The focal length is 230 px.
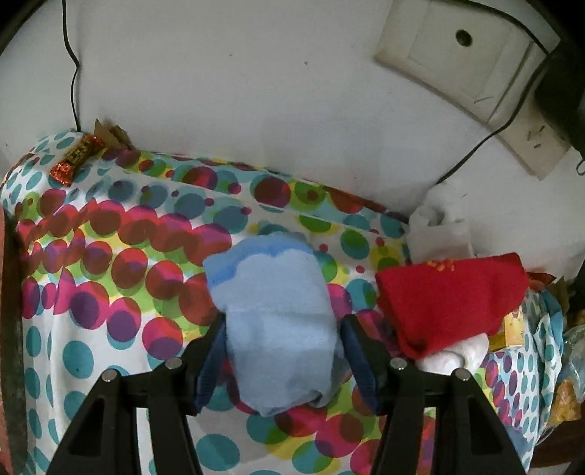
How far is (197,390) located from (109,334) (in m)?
0.088

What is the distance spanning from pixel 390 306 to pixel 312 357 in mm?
54

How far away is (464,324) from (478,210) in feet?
0.401

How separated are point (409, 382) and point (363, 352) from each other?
0.080 feet

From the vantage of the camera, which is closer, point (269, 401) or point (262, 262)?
point (269, 401)

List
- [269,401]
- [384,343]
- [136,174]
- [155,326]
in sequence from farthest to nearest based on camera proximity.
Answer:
[136,174] → [384,343] → [155,326] → [269,401]

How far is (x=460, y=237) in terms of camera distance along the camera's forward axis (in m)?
0.136

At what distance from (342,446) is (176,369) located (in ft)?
0.356

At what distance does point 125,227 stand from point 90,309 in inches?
2.59

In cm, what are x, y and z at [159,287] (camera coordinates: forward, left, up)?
(12.4, 8.2, -3.0)

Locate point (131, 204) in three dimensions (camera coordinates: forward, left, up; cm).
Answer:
(15.1, 12.7, 2.9)

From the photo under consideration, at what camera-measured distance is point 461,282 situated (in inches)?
3.99

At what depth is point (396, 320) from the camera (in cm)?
11.5

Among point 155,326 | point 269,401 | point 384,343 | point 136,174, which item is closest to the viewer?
point 269,401

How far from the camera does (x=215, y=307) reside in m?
0.126

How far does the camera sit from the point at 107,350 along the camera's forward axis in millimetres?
94

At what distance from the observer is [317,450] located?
0.295 feet

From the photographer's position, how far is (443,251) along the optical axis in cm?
14.0

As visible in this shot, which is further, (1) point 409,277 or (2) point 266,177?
(2) point 266,177

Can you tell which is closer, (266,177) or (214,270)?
(214,270)

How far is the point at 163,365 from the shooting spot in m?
0.066

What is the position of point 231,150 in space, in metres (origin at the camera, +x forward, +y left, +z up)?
(0.181, 0.051, 0.074)

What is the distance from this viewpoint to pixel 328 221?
0.174 metres
